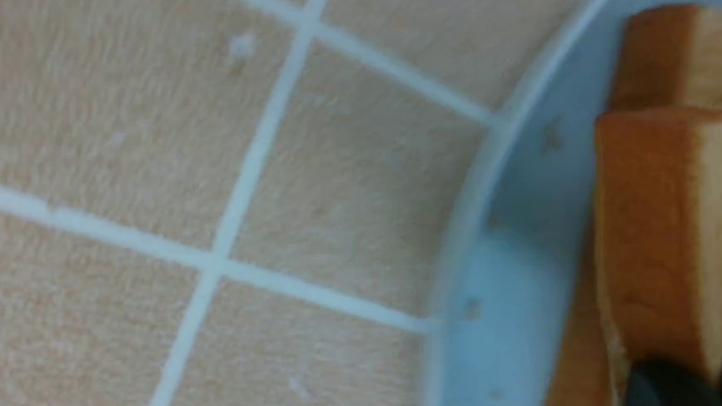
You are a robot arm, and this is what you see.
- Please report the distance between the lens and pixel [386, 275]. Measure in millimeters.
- Estimated at 136 mm.
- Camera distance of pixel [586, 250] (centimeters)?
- Looks like 15.0 cm.
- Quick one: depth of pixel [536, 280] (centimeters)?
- Depth: 14.6 cm.
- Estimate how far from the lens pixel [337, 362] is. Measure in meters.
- 0.134 m, roughly.
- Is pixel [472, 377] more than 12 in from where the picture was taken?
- no
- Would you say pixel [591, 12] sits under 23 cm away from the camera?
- yes
